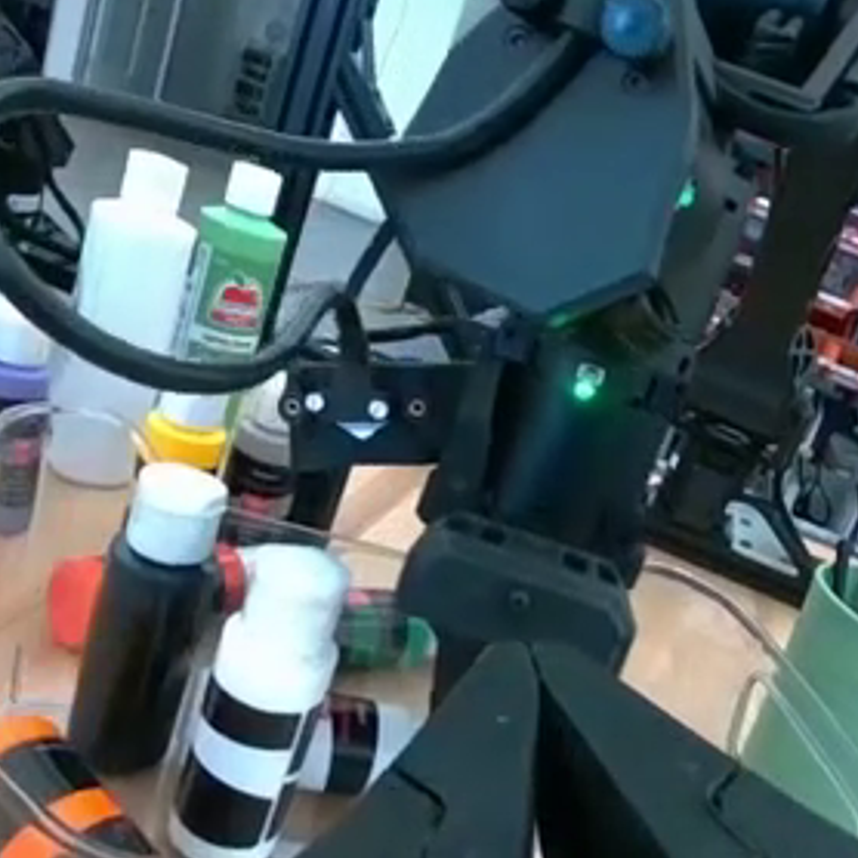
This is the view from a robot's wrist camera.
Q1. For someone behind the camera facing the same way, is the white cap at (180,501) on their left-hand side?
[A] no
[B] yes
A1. [B]

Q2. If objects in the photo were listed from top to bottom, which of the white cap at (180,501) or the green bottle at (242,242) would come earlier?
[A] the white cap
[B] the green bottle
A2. [B]

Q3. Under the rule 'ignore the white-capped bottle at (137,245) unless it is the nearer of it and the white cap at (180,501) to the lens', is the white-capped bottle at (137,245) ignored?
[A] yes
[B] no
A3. [A]

